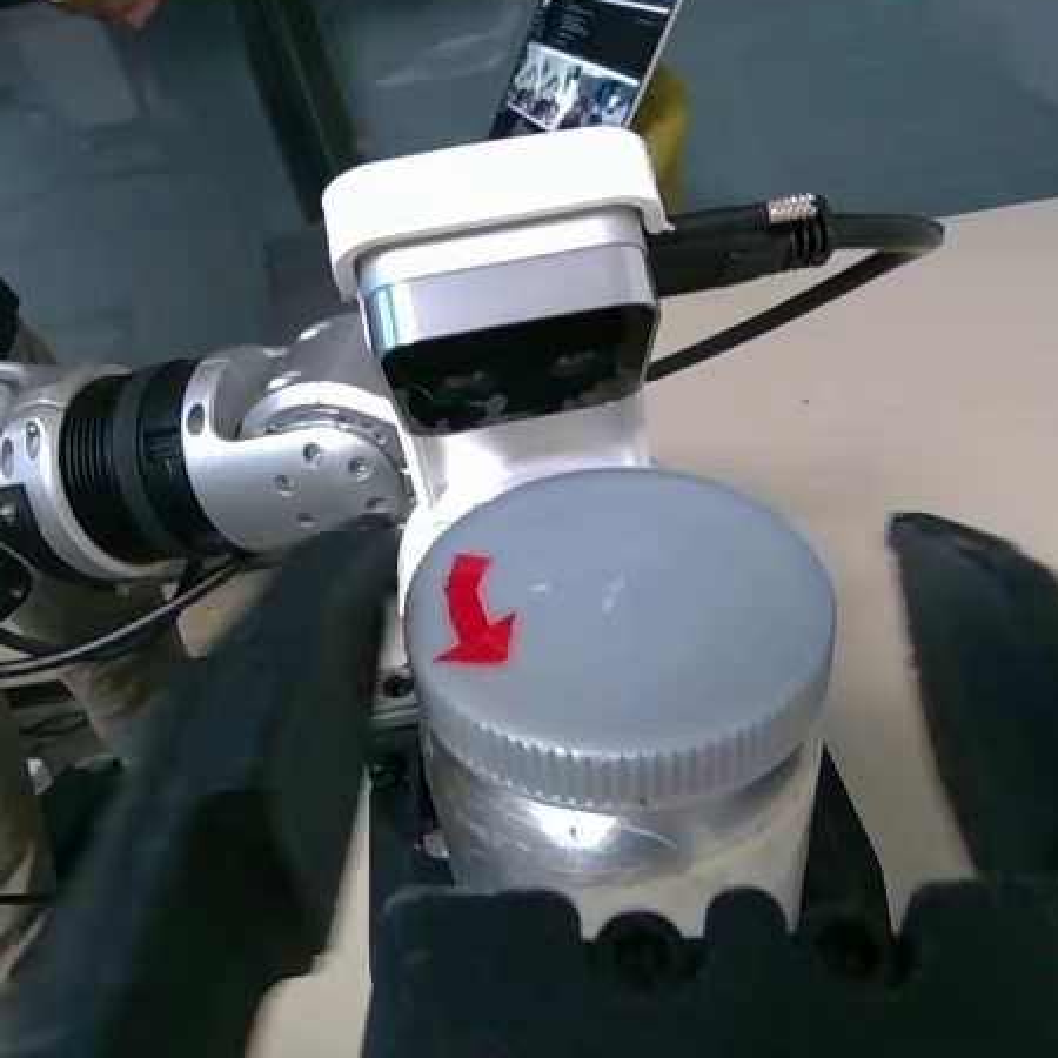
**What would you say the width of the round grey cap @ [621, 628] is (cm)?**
I'd estimate 5.1 cm.

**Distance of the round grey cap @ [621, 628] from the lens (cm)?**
I'd say 11.3 cm.

